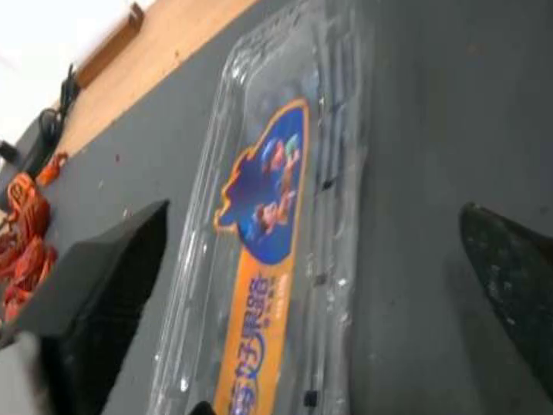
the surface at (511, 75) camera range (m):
0.167
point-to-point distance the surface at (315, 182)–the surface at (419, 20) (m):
0.096
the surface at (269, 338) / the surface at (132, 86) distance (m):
0.389
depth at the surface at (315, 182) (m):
0.215
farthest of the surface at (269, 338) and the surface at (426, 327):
surface at (269, 338)
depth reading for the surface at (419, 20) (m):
0.218
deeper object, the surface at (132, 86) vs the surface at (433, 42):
surface at (132, 86)
